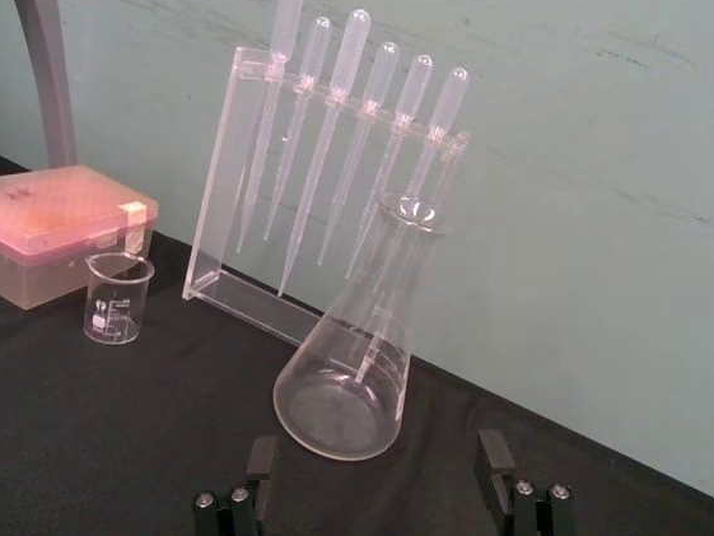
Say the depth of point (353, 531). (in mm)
260 millimeters

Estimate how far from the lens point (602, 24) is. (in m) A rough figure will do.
0.52 meters

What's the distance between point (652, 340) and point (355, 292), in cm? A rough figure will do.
48 centimeters

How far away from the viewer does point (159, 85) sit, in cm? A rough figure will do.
72 centimeters

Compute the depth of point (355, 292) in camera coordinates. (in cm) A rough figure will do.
29 centimeters

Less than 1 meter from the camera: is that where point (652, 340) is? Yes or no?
Yes

